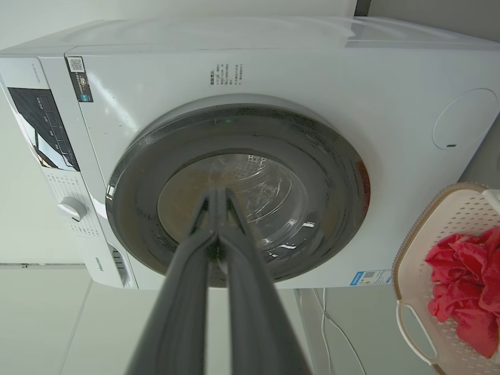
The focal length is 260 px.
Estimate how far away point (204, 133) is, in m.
0.389
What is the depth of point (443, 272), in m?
0.470
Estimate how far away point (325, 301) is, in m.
1.261
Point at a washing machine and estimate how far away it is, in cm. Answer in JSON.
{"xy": [387, 94], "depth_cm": 40.7}
